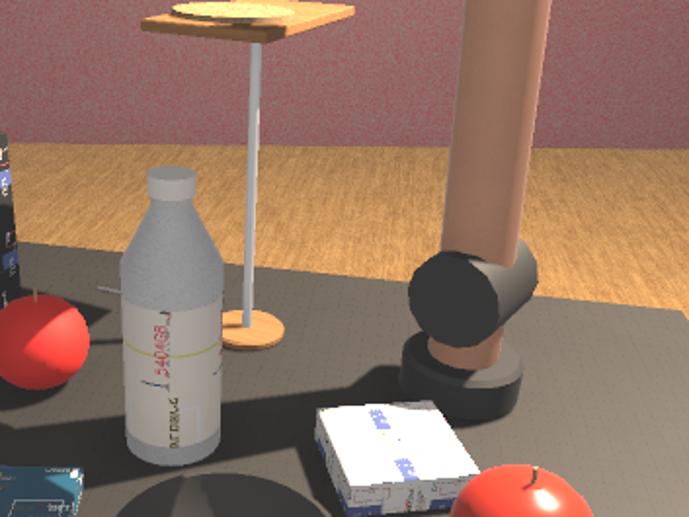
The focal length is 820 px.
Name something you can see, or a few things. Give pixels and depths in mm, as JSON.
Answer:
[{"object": "bottle", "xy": [172, 326], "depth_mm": 499}]

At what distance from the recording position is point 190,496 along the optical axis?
46.1 centimetres

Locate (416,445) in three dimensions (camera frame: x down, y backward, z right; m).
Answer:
(0.124, -0.545, 0.046)

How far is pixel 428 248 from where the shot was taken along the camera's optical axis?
2.81 m

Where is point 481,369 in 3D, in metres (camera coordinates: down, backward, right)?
(0.084, -0.627, 0.100)

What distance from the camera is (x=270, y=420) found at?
60.0cm

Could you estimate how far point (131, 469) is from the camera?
533 millimetres

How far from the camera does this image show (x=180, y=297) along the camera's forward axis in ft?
1.62

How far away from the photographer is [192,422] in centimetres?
53.2

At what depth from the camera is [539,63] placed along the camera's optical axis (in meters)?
0.55

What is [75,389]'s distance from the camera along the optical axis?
0.61 m
